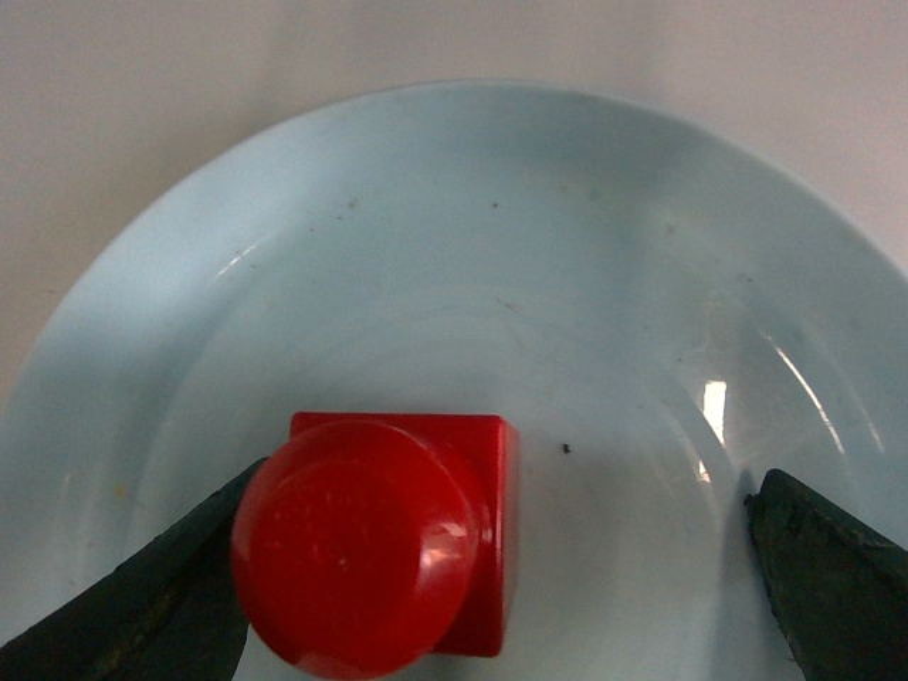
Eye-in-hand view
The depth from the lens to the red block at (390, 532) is 6 cm.
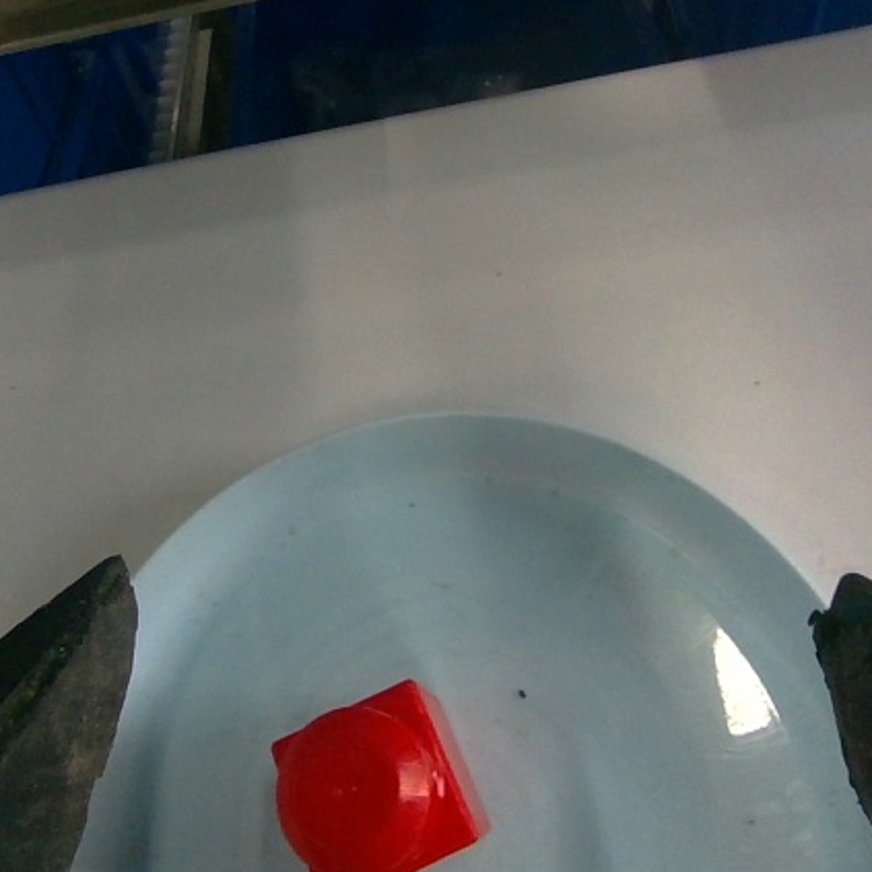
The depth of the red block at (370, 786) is 16 cm.
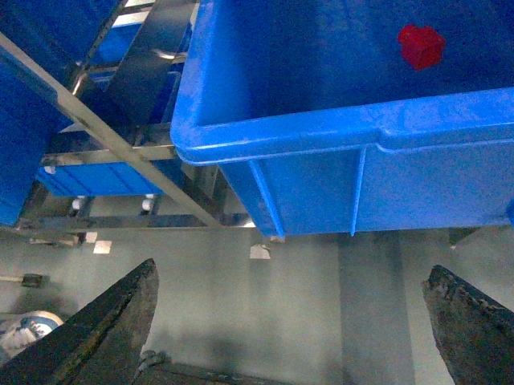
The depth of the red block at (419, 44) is 39 cm.
